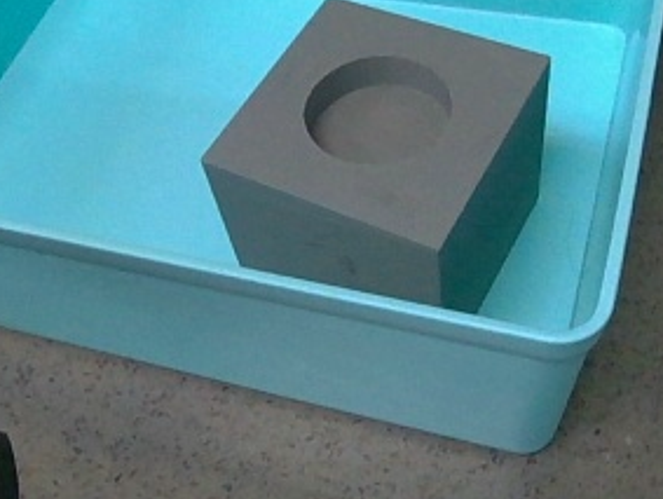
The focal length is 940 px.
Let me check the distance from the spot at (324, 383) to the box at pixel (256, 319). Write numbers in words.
Five centimetres

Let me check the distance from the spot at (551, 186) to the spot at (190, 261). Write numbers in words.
Eighteen centimetres

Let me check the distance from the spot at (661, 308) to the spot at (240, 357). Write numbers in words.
Sixteen centimetres

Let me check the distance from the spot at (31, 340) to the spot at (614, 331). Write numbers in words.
Twenty-three centimetres

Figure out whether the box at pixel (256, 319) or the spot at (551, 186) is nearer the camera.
The box at pixel (256, 319)

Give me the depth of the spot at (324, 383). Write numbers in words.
Thirty-two centimetres

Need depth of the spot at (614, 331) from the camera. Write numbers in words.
Thirty-five centimetres

